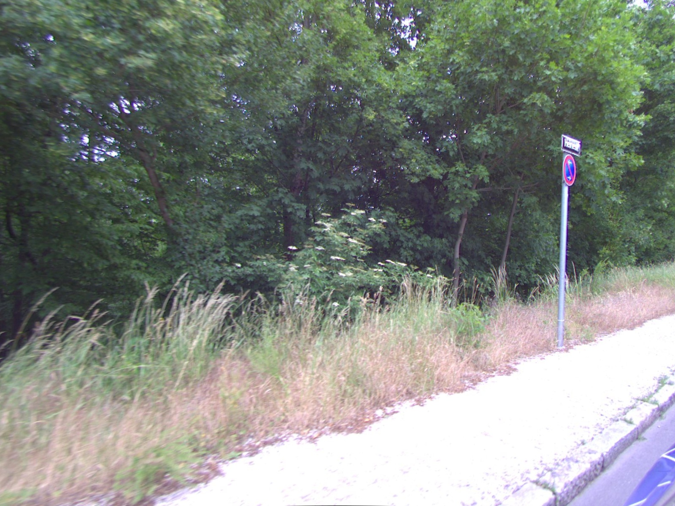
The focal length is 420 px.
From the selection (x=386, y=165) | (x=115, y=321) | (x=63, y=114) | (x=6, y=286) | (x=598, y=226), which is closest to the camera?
(x=63, y=114)

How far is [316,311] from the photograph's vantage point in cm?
723

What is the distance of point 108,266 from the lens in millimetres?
6858

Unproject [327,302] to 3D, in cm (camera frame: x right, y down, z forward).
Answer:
(-18, 84, 739)

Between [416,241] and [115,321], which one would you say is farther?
[416,241]

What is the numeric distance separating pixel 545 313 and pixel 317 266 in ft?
12.7

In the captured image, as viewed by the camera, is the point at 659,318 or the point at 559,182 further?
the point at 559,182

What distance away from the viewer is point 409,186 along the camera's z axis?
37.1 feet

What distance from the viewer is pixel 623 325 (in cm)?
755

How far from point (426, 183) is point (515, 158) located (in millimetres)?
2509

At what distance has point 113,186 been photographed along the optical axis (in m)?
7.13

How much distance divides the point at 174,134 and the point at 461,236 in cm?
823

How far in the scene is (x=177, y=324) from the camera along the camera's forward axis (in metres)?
11.5

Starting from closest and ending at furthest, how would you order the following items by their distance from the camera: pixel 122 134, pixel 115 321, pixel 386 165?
pixel 122 134
pixel 115 321
pixel 386 165

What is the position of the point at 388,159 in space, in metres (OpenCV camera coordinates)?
(1.16, -2.03, 9.43)

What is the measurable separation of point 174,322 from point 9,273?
19.5 ft

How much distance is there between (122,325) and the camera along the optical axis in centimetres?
786

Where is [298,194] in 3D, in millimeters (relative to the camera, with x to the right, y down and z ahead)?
(-965, -1371, 10202)

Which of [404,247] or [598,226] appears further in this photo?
[598,226]

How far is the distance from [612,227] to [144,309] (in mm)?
19212

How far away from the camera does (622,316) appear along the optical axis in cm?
785

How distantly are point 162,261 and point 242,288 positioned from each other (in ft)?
44.9

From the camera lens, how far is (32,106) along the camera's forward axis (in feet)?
11.0
